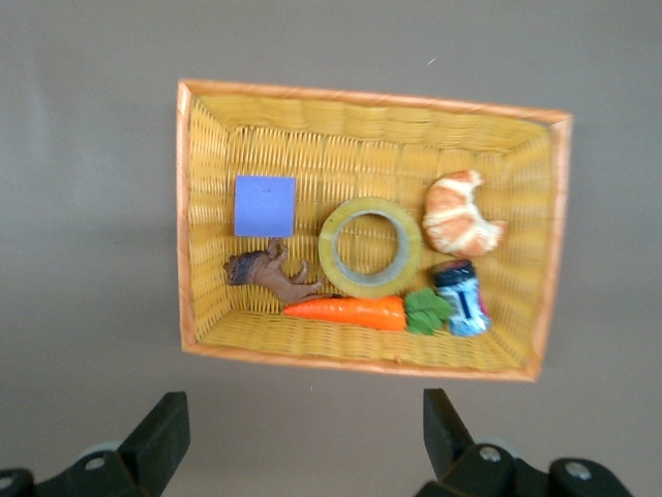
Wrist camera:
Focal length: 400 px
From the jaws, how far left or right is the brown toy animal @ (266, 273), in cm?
Best guess: 6.2 centimetres left.
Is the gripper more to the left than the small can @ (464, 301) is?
Yes
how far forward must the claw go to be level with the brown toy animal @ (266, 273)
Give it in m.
About 0.292 metres, forward only.
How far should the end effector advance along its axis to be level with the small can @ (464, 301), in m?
0.273 metres.
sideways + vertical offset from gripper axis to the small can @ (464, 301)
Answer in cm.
Move the gripper 15.8 centimetres right and 2.9 centimetres down.
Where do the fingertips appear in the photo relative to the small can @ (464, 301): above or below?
In the photo, the fingertips are below the small can @ (464, 301).
